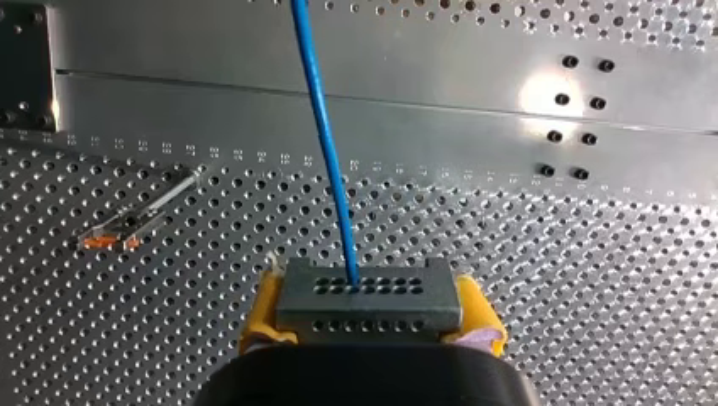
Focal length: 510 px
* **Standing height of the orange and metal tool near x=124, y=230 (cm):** 16.2
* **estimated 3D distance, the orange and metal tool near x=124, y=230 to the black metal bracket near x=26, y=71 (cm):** 21.0
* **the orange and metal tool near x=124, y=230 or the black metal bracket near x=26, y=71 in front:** orange and metal tool
